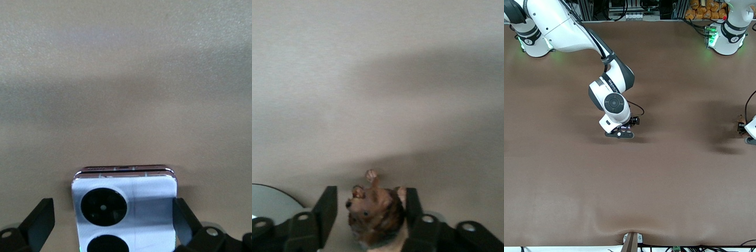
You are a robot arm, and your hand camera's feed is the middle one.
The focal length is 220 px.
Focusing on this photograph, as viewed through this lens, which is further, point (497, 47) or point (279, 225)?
point (497, 47)

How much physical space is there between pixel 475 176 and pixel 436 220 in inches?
3.28

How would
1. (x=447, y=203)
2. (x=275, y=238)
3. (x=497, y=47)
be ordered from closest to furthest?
1. (x=275, y=238)
2. (x=497, y=47)
3. (x=447, y=203)

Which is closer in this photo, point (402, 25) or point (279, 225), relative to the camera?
point (279, 225)

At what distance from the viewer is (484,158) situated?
178mm

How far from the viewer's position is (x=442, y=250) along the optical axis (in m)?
0.105

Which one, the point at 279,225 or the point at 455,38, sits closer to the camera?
the point at 279,225

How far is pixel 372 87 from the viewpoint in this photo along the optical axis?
6.76 inches

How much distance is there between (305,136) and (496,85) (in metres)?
0.156

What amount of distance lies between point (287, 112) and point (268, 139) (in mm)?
30

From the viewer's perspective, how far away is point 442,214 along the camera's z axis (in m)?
0.194

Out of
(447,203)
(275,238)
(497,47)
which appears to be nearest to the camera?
(275,238)

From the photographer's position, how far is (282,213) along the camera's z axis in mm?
186

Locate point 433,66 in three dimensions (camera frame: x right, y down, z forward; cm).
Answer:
(4.1, -4.4, 16.4)

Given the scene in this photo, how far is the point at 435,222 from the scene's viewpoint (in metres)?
0.114

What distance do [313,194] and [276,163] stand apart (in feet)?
0.138

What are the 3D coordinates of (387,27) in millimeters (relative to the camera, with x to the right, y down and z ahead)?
(6, -71, 160)

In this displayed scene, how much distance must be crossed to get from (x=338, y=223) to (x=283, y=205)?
5.1cm

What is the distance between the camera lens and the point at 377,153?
0.607 ft

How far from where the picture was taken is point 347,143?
0.185 meters

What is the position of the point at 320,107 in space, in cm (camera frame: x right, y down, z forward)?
(-4.6, -1.5, 17.9)

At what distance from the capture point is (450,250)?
10.3 centimetres

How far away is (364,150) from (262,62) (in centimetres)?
10.5
